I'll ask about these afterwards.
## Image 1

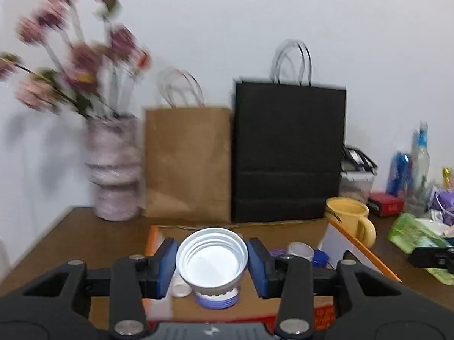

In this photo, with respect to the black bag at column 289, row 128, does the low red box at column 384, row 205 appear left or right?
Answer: right
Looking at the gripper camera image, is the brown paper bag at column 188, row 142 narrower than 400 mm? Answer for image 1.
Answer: yes
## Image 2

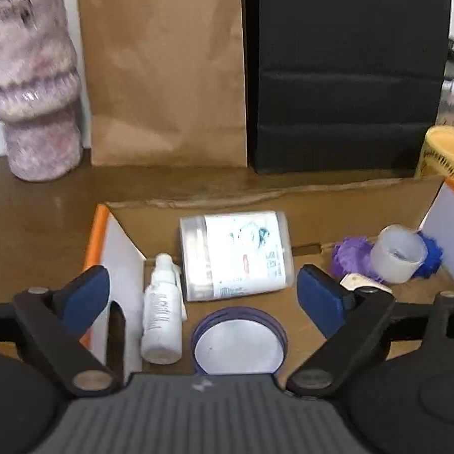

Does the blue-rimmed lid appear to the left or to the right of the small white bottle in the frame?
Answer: right
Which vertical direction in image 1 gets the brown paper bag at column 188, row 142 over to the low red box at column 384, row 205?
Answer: down
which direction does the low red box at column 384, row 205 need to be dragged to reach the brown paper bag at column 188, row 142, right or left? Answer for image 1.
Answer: left
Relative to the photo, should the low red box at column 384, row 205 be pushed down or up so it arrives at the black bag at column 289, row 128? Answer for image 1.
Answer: up
